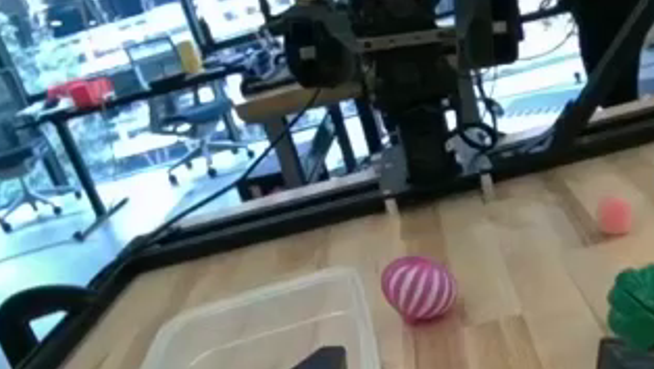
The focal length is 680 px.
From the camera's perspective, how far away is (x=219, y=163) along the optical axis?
13.763 ft

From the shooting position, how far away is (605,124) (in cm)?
75.2

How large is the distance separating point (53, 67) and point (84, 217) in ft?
3.155

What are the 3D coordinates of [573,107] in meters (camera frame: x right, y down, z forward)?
(0.268, -0.084, 0.719)

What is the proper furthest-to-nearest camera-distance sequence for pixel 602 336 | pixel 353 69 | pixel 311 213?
1. pixel 311 213
2. pixel 353 69
3. pixel 602 336

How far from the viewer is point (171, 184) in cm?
427.0

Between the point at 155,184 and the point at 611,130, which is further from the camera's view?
the point at 155,184

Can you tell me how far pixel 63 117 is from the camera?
4.146 metres

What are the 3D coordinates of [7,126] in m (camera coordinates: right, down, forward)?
(-1.941, -0.340, 4.429)

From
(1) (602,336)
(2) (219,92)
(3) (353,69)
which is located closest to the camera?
(1) (602,336)

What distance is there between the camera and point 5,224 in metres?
4.579

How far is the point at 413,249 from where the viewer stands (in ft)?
2.075

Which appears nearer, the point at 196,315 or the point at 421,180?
the point at 196,315

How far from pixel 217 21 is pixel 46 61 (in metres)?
1.090

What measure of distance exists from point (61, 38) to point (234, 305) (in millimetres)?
4425

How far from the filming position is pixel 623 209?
53.4 cm

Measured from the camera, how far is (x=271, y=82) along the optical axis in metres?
2.192

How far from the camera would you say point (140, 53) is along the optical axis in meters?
4.228

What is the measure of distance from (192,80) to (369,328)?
12.227ft

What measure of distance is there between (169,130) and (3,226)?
4.456 ft

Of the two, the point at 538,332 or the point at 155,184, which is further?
the point at 155,184

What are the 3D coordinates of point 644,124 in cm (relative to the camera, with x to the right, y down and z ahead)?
(35.1, -6.8, 72.1)

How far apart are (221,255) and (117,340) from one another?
7.05 inches
